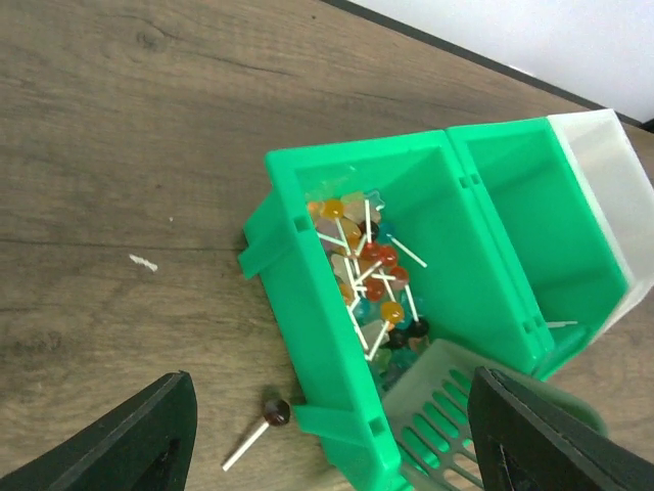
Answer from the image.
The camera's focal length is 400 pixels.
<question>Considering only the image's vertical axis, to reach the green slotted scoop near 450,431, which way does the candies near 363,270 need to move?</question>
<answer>down</answer>
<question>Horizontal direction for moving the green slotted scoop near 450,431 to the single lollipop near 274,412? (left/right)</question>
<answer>left</answer>
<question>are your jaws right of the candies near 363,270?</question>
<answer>no</answer>
